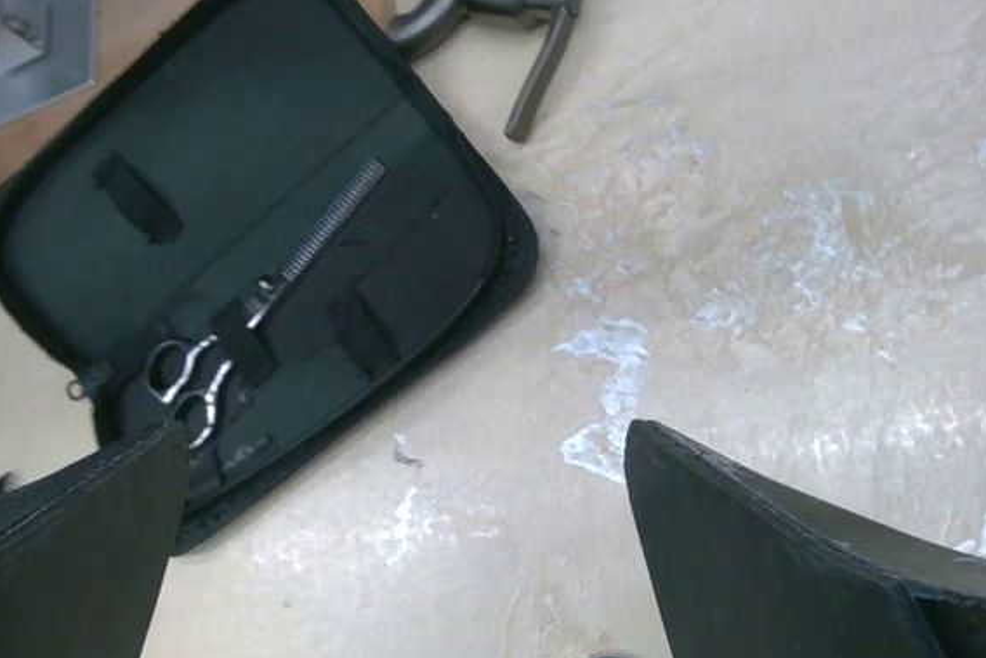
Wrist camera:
1. Any open black zip case in view? (yes/no)
yes
